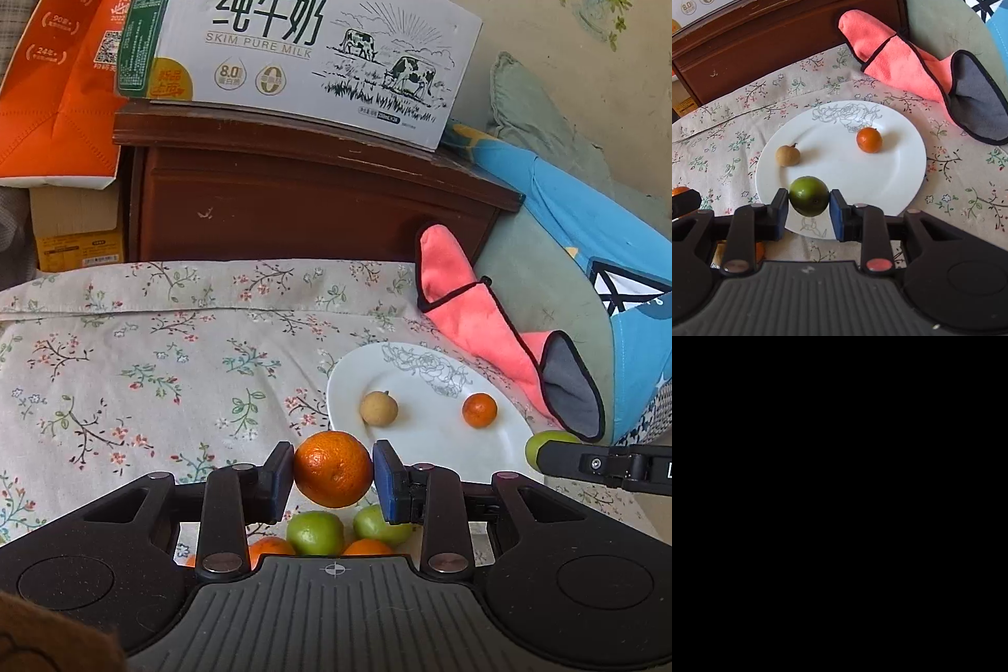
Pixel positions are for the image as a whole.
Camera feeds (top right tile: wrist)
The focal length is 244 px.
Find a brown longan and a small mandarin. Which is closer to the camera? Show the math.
Brown longan: at (788, 156), depth ~ 29.5 cm
Small mandarin: at (869, 140), depth ~ 26.8 cm
Depths: 26.8 < 29.5
Closer to the camera: small mandarin
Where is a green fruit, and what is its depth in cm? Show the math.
Location: (809, 195)
Endpoints: (809, 176), (809, 217)
Size in pixels = 217 - 176 = 41 px
True size ~ 2.4 cm
Distance from the camera = focal length * true size / size in pixels = 244 * 2.4 / 41 = 14.3 cm
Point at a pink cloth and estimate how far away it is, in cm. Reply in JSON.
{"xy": [892, 64], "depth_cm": 37.0}
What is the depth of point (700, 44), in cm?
36.5
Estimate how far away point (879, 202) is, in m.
0.234
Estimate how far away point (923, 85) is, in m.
0.307
